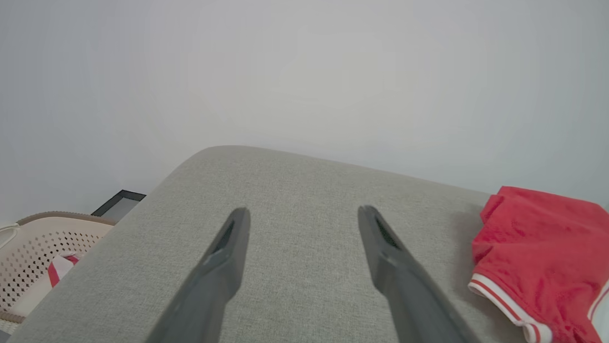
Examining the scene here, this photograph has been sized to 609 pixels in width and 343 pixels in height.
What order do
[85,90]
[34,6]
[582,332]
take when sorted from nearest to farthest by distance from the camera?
[582,332], [34,6], [85,90]

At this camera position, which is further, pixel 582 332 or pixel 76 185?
pixel 76 185

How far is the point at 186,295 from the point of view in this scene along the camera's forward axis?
65mm

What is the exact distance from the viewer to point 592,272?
0.808ft

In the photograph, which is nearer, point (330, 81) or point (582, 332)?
point (582, 332)

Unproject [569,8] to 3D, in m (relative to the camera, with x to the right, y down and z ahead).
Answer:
(0.498, -0.306, 0.475)

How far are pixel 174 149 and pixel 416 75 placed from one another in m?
0.624

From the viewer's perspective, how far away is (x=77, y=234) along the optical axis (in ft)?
2.111

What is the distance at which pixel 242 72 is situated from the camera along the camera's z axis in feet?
1.961

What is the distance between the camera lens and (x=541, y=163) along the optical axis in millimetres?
623

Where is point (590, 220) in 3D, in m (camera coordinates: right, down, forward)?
(0.338, 0.057, 0.301)

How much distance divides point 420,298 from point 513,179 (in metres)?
0.760

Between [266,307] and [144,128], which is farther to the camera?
[144,128]

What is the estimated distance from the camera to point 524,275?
25.1cm

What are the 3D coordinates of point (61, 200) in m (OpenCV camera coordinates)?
(-0.630, 0.074, 0.689)

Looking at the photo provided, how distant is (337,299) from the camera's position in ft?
0.856

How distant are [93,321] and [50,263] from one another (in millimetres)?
571

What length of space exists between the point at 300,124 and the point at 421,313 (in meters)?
0.604

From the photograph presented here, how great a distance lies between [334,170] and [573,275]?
326 millimetres

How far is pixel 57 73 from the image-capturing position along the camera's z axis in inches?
23.41

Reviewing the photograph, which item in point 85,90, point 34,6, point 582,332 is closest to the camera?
point 582,332

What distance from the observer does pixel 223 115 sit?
65.8cm

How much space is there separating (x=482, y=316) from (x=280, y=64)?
1.772 feet
